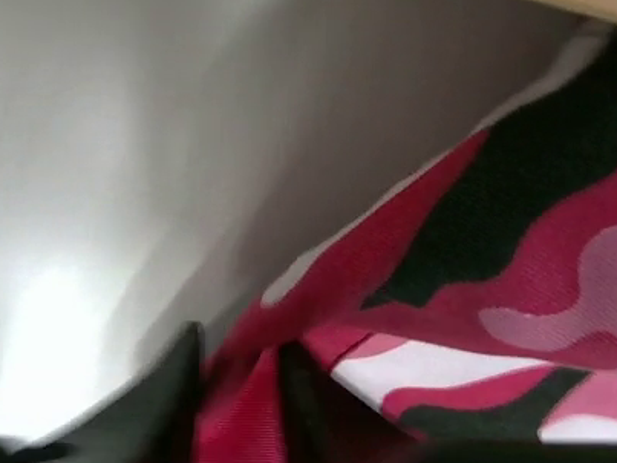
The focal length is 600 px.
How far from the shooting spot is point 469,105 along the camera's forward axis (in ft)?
0.493

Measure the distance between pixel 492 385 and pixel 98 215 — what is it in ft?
0.380

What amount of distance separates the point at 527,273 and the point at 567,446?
9.7 centimetres

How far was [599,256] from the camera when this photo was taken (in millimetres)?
130

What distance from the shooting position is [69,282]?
0.536 ft

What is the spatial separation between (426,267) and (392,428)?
4.7 centimetres

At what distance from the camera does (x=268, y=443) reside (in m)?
0.143

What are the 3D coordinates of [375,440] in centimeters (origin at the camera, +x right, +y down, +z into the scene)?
(0.9, 2.8, 8.1)

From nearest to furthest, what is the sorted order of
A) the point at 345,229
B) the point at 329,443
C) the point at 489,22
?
1. the point at 329,443
2. the point at 489,22
3. the point at 345,229

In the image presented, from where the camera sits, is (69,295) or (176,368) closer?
(176,368)

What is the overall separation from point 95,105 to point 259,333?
6.5 centimetres

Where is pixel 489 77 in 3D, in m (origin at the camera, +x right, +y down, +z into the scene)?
(0.042, -0.036, 0.147)

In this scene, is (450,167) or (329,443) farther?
(450,167)

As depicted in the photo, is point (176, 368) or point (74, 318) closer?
point (176, 368)

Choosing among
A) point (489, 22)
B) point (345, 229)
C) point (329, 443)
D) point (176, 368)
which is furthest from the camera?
point (345, 229)

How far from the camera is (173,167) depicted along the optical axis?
0.149 m

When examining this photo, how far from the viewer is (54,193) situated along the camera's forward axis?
0.148 m

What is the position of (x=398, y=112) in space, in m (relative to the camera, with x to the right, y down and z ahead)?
(0.021, -0.028, 0.149)

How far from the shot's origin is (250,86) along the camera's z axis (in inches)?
5.55

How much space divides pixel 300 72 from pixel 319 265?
0.045 m

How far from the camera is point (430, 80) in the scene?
0.146m

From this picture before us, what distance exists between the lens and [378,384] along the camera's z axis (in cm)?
16.3

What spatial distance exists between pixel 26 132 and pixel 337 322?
86 mm
